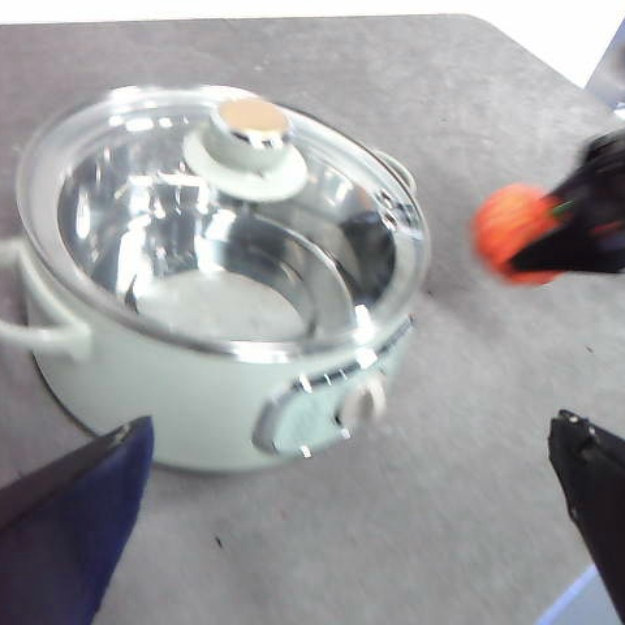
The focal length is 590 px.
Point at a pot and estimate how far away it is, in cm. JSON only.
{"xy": [219, 257], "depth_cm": 48.4}
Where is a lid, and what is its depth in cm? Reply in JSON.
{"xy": [326, 253], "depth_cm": 46.7}
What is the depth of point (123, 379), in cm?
30.7
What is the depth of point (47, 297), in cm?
30.1
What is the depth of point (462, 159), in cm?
74.9
